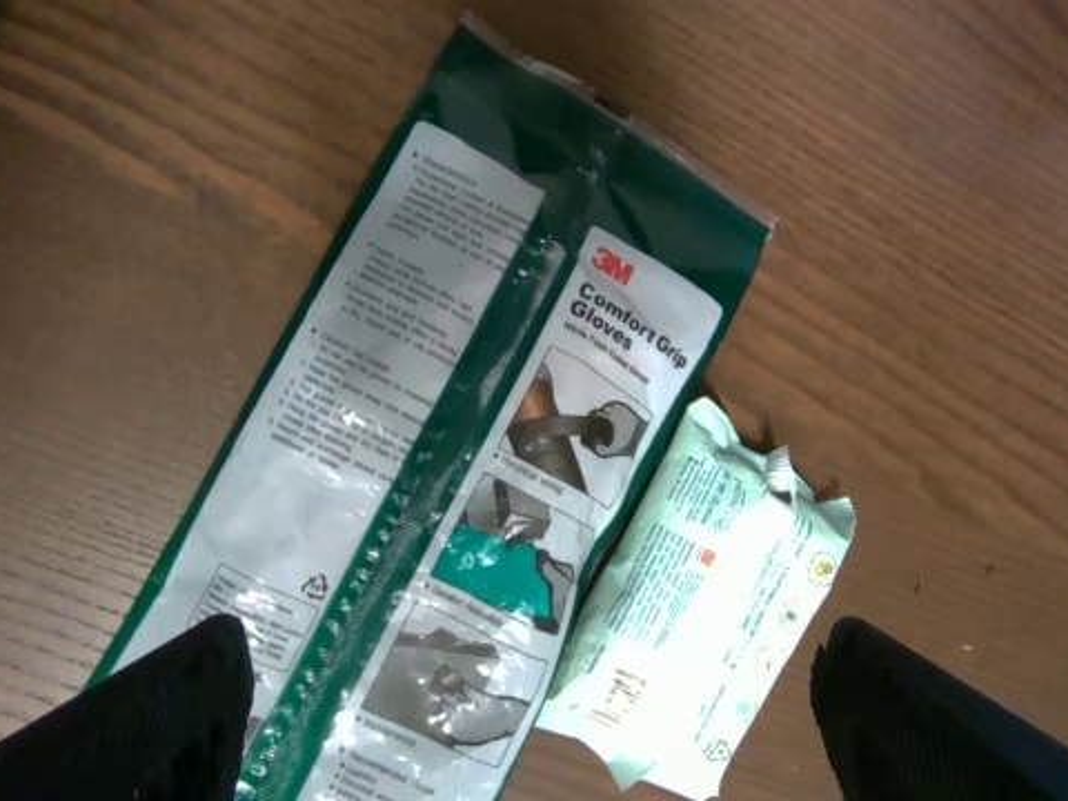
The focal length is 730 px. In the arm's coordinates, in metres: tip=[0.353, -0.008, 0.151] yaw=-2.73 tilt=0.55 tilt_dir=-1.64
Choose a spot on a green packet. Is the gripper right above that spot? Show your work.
Green packet: at (437, 463)
Going straight down, the gripper lands at: (402, 513)
Error right in the image ~ 0.010 m
Error up in the image ~ 0.016 m
Image right, in the arm's axes = (cos(yaw), sin(yaw)) = (cos(-2.73), sin(-2.73)) = (-0.916, -0.400)
Image up, in the arm's axes = (-sin(yaw), cos(yaw)) = (0.400, -0.916)
Move = error right * image right + error up * image up = 0.010 * (-0.916, -0.400) + 0.016 * (0.400, -0.916) = (-0.003, -0.019) m
Goal = tip + move = (0.353, -0.008) + (-0.003, -0.019) = (0.350, -0.027) m
Distance to move = sqrt((-0.003)**2 + (-0.019)**2) = 0.019 m
Lined up (within 0.02 m)? 0.019 < 0.02, so yes
